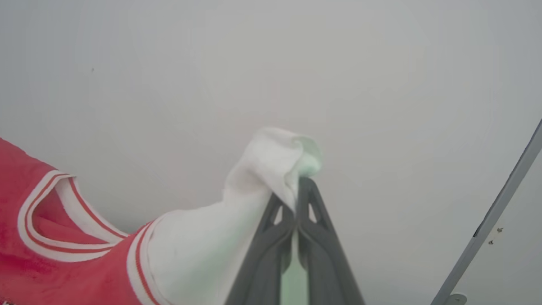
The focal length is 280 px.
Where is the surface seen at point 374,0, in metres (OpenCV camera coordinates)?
(0.150, -0.220, 0.384)

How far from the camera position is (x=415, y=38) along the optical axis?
0.39 metres

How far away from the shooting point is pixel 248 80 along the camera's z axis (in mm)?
481

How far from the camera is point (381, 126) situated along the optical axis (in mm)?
459

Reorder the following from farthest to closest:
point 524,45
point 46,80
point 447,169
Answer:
point 46,80
point 447,169
point 524,45

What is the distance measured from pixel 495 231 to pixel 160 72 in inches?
28.47

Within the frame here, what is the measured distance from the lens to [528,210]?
0.50 m

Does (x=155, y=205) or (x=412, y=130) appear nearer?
(x=412, y=130)

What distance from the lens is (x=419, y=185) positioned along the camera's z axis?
0.49 m

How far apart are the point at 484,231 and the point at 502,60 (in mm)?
338

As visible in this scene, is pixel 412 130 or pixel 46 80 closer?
pixel 412 130

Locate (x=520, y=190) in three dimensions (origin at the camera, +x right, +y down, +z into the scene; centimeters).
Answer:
(46.2, 7.1, 48.2)

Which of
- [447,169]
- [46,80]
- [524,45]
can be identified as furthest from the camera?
[46,80]

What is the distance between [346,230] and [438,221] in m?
0.17

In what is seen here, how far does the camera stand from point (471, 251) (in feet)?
1.79

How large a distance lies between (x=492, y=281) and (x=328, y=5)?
67.8 centimetres

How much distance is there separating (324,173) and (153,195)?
397 mm

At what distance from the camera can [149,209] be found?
2.230ft

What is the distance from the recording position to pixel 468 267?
23.03 inches

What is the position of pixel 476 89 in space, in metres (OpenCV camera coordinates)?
(0.314, -0.097, 0.399)

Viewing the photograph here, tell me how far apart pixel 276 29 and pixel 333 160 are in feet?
0.81

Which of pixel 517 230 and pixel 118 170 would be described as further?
pixel 118 170

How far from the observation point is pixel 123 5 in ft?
1.58
